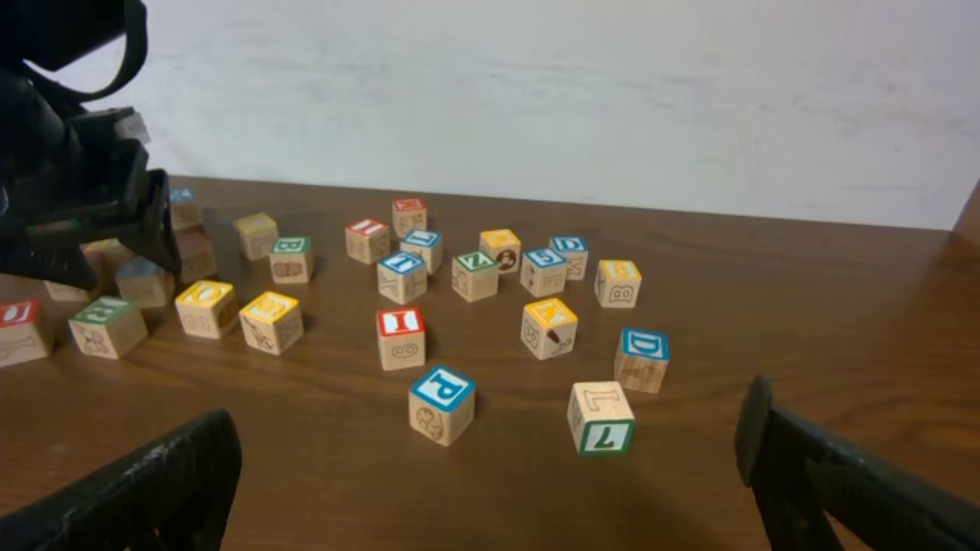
Would the cube at [444, 391] go between two walls 0.06 m apart?
[a] Yes
[b] No
a
Quick one: depth of the cube at [444, 391]?
[a] 0.83 m
[b] 0.17 m
[c] 0.49 m
[d] 0.29 m
d
